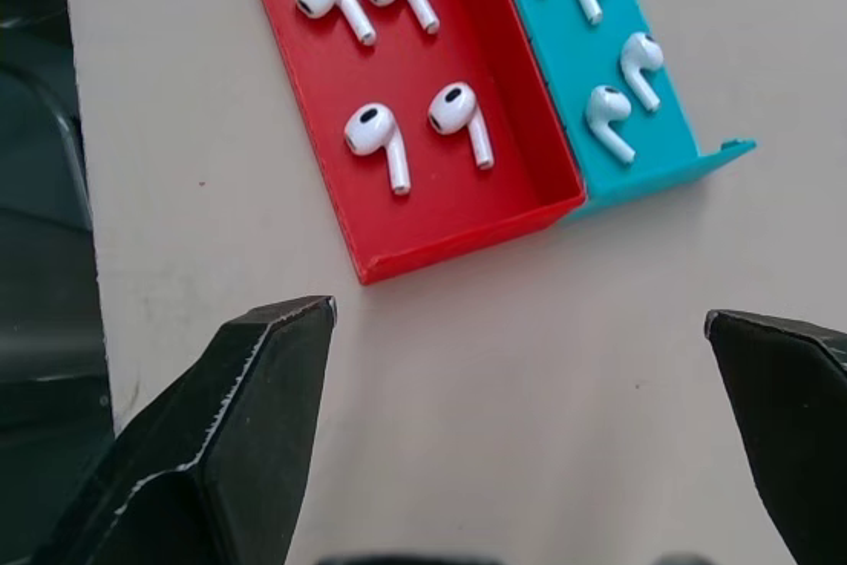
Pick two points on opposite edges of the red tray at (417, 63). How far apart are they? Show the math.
Real span ≈ 7.7 cm
Edges: (300, 104), (521, 27)
Apparent span = √((521 - 300)² + (104 - 27)²) = 234 px
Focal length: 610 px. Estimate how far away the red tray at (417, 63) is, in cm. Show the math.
Distance from the camera = focal length × real span / apparent span = 610 × 7.7 / 234 = 20.1 cm
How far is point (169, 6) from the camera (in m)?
0.196
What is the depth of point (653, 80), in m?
0.236
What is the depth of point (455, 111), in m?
0.204
